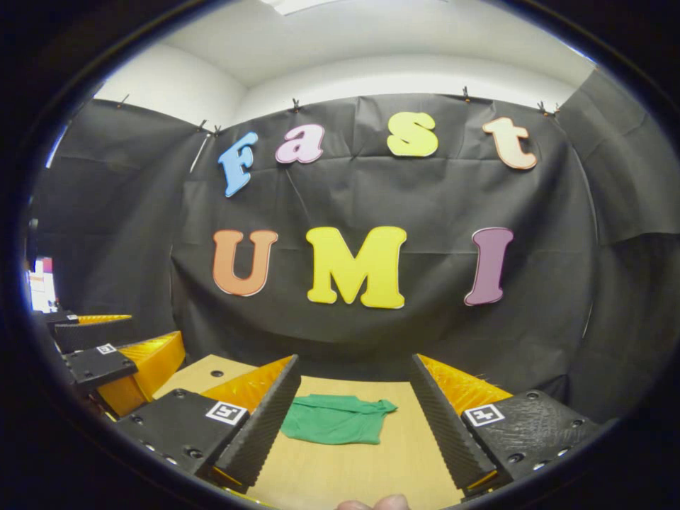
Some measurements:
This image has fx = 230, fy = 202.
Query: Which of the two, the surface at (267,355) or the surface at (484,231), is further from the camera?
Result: the surface at (267,355)
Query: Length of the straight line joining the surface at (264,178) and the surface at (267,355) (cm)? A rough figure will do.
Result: roughly 88 centimetres
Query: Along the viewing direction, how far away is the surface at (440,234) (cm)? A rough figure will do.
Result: roughly 71 centimetres
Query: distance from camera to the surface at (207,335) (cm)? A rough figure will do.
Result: roughly 90 centimetres
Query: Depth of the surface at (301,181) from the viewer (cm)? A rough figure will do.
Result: roughly 87 centimetres
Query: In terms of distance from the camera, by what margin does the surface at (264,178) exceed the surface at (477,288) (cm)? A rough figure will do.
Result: roughly 27 centimetres
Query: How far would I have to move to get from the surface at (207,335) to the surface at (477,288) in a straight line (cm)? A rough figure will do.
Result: roughly 118 centimetres
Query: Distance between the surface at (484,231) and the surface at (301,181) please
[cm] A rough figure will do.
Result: roughly 72 centimetres
